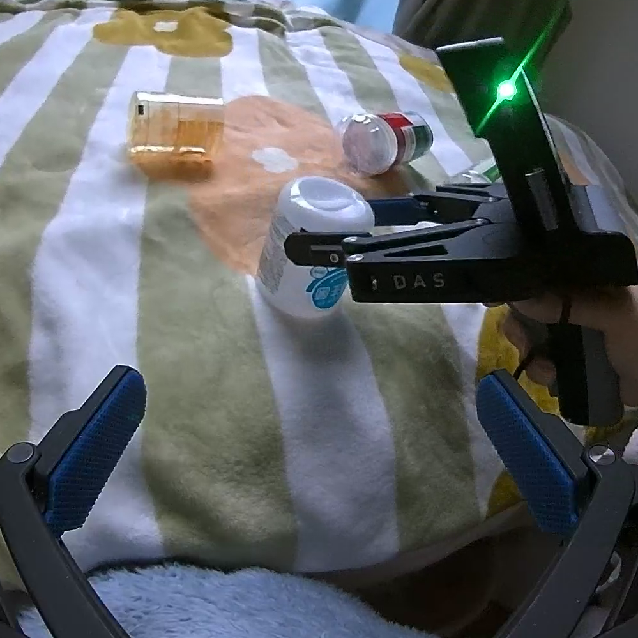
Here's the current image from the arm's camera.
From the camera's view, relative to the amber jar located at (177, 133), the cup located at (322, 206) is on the right.
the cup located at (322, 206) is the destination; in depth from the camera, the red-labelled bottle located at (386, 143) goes closer
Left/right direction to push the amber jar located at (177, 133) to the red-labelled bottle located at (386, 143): right.
